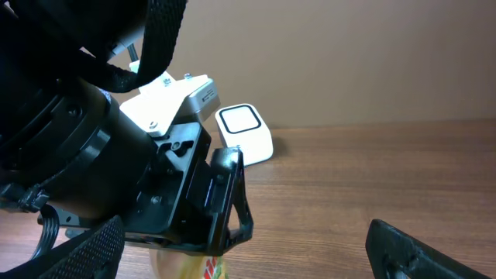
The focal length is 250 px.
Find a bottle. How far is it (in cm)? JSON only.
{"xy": [174, 266], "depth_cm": 17.3}
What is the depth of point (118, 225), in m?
0.091
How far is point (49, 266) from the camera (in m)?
0.060
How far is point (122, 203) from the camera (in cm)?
12.2
